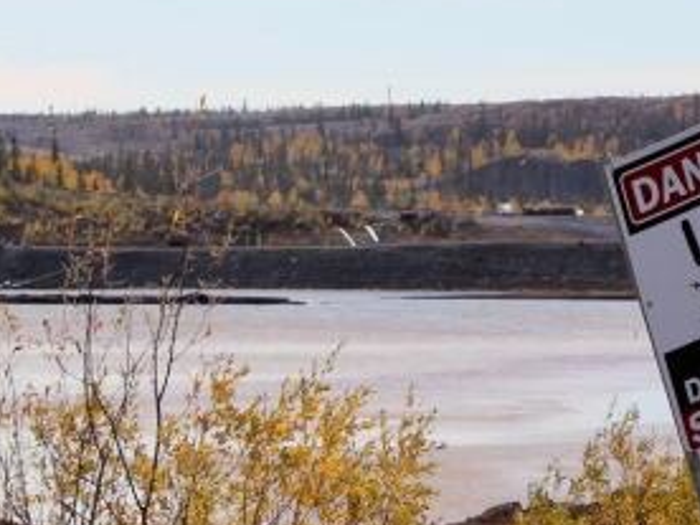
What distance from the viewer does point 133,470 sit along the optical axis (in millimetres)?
11694

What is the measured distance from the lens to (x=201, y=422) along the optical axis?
1174 centimetres

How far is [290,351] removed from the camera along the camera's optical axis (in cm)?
5213

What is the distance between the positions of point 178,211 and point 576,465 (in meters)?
17.2

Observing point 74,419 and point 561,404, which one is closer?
point 74,419

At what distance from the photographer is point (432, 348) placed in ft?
177

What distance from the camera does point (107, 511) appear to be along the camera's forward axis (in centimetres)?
1120

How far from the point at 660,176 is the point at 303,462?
343 centimetres

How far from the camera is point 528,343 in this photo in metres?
57.8

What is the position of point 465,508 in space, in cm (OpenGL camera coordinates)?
(107, -228, -2542)

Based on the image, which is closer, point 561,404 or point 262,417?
point 262,417

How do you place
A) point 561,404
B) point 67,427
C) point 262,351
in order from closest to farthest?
point 67,427 → point 561,404 → point 262,351

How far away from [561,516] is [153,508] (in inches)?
85.5

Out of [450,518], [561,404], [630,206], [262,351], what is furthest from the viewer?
[262,351]

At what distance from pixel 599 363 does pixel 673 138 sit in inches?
1639

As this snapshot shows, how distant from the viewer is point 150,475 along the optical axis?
37.8 ft

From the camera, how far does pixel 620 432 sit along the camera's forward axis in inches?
524

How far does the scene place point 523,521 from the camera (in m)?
13.1

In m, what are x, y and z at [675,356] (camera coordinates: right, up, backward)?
(1.02, -0.29, -8.58)

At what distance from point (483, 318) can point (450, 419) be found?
119 feet

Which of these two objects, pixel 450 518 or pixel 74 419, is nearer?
pixel 74 419

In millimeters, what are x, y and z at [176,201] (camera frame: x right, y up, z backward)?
(-736, 258, -11579)

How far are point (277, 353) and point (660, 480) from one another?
37.7 m
